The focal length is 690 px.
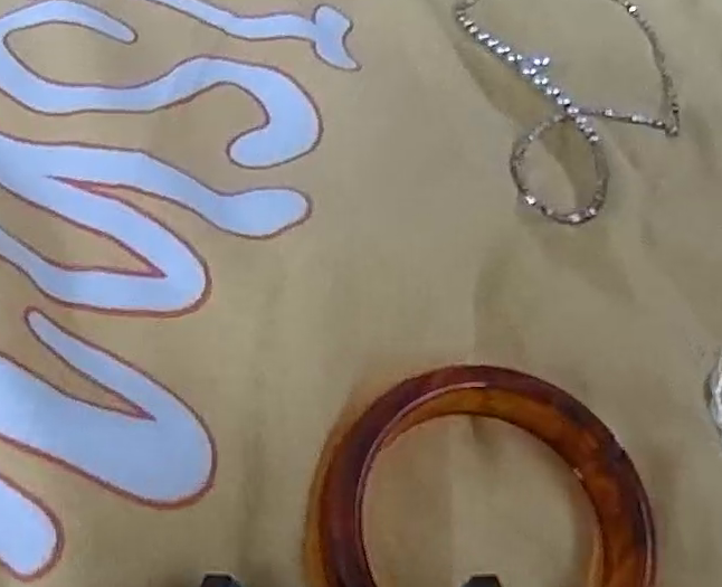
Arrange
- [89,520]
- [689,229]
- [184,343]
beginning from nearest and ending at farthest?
[89,520] → [184,343] → [689,229]

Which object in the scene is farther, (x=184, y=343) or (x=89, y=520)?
(x=184, y=343)

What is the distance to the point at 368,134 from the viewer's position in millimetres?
189

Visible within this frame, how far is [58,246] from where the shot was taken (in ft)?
0.476

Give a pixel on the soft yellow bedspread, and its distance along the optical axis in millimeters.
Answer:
[250, 287], 151 millimeters

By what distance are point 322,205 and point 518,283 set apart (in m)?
0.053

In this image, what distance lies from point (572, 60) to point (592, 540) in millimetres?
178

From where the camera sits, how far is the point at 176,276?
148mm

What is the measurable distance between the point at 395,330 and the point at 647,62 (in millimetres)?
182

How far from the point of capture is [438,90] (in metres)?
0.210

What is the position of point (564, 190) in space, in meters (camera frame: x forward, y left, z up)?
(0.198, -0.060, 0.032)

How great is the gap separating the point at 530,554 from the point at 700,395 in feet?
0.237

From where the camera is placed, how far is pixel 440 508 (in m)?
0.133

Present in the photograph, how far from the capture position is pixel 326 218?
0.550 ft

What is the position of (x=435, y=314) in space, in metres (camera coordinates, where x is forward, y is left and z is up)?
(0.159, -0.017, -0.005)

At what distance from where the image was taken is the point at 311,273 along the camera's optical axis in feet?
0.515

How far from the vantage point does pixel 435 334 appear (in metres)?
0.156
